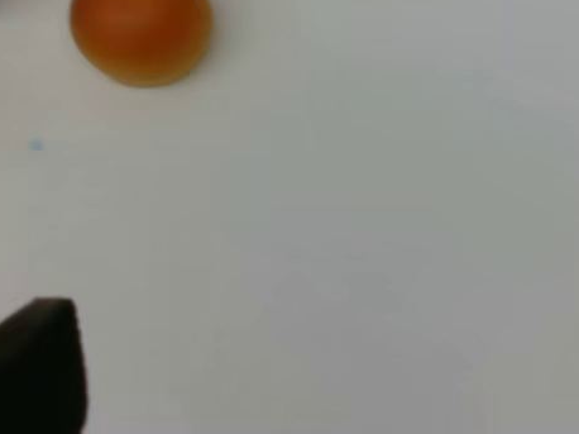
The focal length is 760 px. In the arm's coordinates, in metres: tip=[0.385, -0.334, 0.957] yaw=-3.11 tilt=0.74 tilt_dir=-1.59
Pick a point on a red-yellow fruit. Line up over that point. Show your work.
Red-yellow fruit: at (140, 15)
Going straight down, the gripper lands at: (338, 383)
Offset right in the picture ≈ -0.090 m
Offset up in the picture ≈ 0.157 m
Picture right, in the arm's axes = (cos(yaw), sin(yaw)) = (cos(-3.11), sin(-3.11)) = (-1.000, -0.032)
Picture up, in the arm's axes = (-sin(yaw), cos(yaw)) = (0.032, -1.000)
Move = offset right * picture right + offset up * picture up = -0.090 * (-1.000, -0.032) + 0.157 * (0.032, -1.000) = (0.095, -0.154) m
Goal = tip + move = (0.385, -0.334) + (0.095, -0.154) = (0.480, -0.488) m
Length of the move = sqrt(0.095^2 + (-0.154)^2) = 0.181 m
Lined up already (within 0.02 m)? 0.181 >= 0.02, so no
